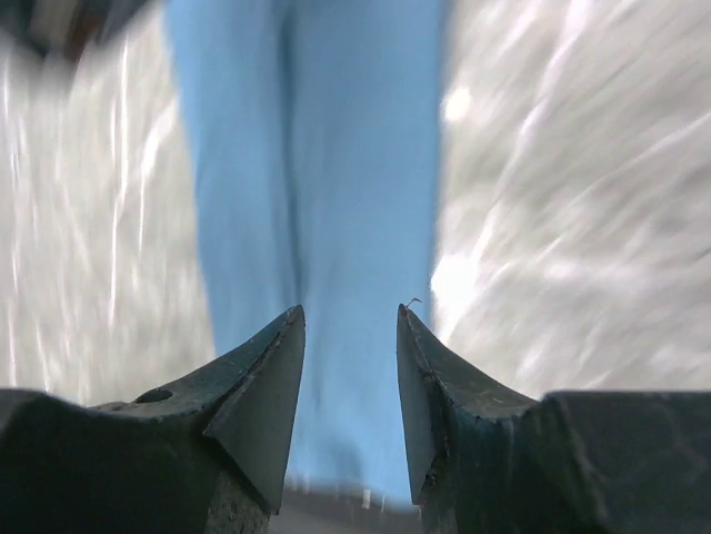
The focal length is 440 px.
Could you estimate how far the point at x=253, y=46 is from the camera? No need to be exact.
11 inches.

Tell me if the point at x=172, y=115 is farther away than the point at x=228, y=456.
Yes.

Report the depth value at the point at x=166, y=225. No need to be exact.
14 inches.

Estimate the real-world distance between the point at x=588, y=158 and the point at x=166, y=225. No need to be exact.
12 inches.

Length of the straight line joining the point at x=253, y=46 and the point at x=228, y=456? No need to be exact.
11 inches.

